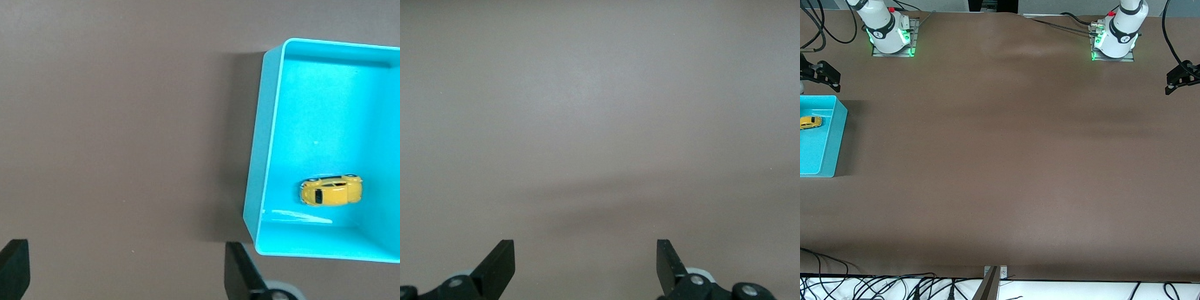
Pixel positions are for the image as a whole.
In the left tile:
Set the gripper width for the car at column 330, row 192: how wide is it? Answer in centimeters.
4.8 cm.

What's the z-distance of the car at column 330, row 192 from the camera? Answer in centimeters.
56.4 cm.

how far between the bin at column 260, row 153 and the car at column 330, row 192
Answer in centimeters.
15.2 cm.

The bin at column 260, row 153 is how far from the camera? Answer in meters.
0.532 m.

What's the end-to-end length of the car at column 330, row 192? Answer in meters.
0.104 m.

